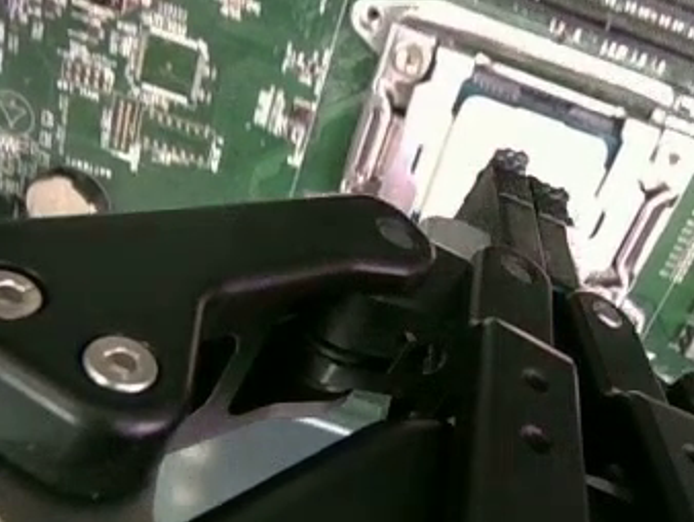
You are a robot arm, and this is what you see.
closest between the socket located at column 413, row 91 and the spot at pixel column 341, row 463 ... spot at pixel column 341, row 463
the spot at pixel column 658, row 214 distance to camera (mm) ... 204
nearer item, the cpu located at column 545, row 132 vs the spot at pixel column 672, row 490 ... spot at pixel column 672, row 490
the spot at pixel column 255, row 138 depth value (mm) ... 221
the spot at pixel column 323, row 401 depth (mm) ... 108
